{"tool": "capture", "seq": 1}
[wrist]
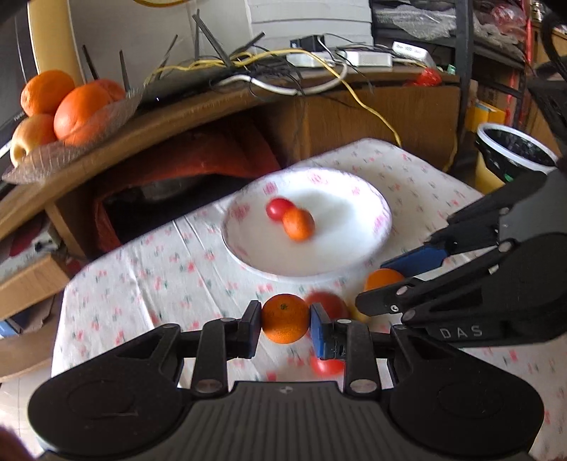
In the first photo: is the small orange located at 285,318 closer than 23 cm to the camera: yes
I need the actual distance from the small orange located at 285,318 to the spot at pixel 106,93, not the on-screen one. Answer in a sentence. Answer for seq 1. The distance is about 33.5 cm.
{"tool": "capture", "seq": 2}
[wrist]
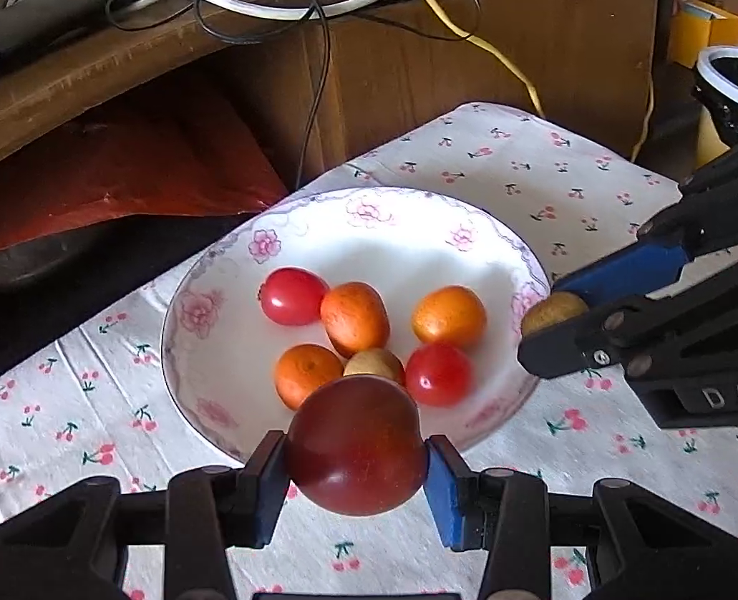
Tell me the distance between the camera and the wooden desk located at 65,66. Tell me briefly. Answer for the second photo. Close to 24.9 cm.
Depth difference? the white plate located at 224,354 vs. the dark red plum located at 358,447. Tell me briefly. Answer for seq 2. Just about 12.1 cm.
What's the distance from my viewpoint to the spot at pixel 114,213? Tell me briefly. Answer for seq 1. Approximately 36.2 cm.
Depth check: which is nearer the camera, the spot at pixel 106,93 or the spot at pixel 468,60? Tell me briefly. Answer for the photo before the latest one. The spot at pixel 106,93, by the look of it.
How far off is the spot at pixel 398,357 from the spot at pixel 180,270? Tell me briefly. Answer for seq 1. Close to 25.6 cm.
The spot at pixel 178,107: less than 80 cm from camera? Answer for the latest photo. yes
